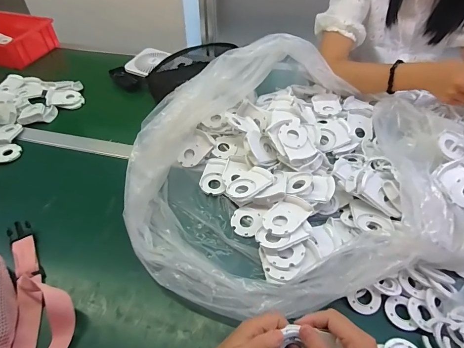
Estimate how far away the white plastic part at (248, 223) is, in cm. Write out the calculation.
Opposite edges: (230, 225), (267, 209)
True size ≈ 6.9 cm
Size in the image = sqrt((267 - 230)^2 + (225 - 209)^2) = 40 px
Focal length ≈ 300 px
Distance from the camera = focal length * true size / size in the image = 300 * 6.9 / 40 = 51.8 cm
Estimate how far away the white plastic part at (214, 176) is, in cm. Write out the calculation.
Opposite edges: (213, 158), (213, 195)
True size ≈ 7.2 cm
Size in the image = 195 - 158 = 37 px
Distance from the camera = focal length * true size / size in the image = 300 * 7.2 / 37 = 58.4 cm
